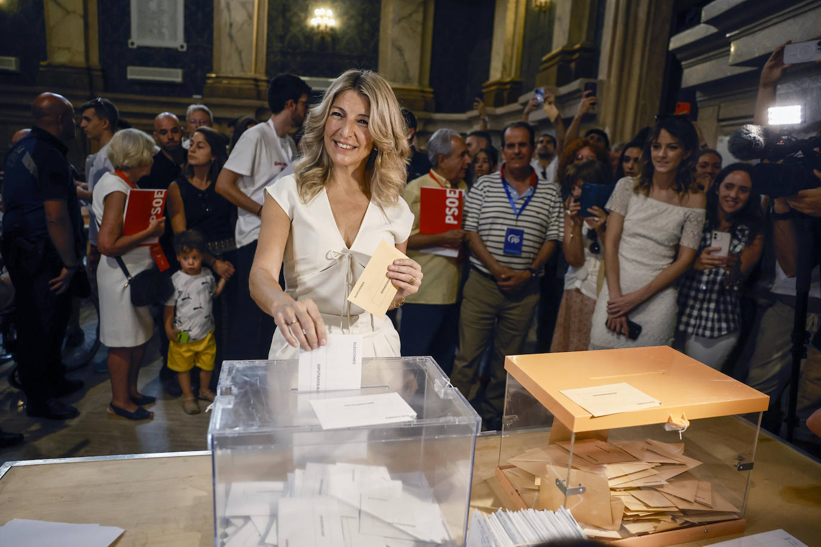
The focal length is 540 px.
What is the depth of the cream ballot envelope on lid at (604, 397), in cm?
113.5
